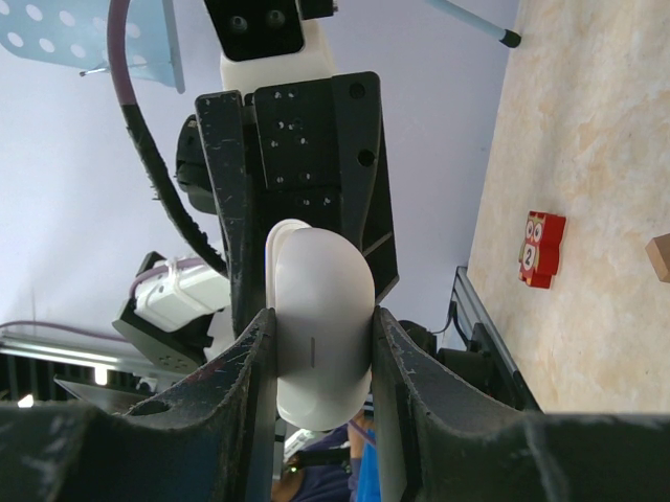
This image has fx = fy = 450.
- Camera-to-pixel [160, 357] range?
- That's 507 mm.
- Pixel [580, 469] is how far from the camera?
- It's roughly 31 mm from the lens.
- hey which is further back, pixel [652, 106] or pixel [218, 316]
- Pixel [218, 316] is farther.
- Compute the depth of pixel [468, 379] in camera coordinates.
- That's 510 mm.
- Pixel [492, 192] vs pixel [272, 303], which is nearer the lens?
- I'd say pixel [272, 303].
